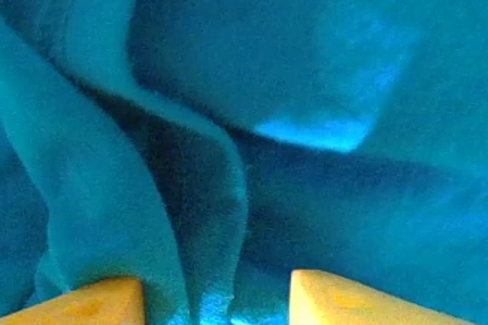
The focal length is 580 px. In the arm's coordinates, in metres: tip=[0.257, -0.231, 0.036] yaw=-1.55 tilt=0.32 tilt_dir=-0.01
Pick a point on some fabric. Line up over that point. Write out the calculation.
Fabric: pixel (272, 3)
Where the gripper would land: (217, 285)
Error right in the picture: about 0.011 m
Error up in the picture: about 0.048 m
Picture right, in the arm's axes = (cos(yaw), sin(yaw)) = (cos(-1.55), sin(-1.55)) = (0.021, -1.000)
Picture up, in the arm's axes = (-sin(yaw), cos(yaw)) = (1.000, 0.021)
Move = error right * picture right + error up * picture up = 0.011 * (0.021, -1.000) + 0.048 * (1.000, 0.021) = (0.048, -0.010) m
Goal = tip + move = (0.257, -0.231) + (0.048, -0.010) = (0.305, -0.241) m
Distance to move = sqrt(0.048^2 + (-0.010)^2) = 0.049 m
Already lined up (within 0.02 m)? 0.049 >= 0.02, so no
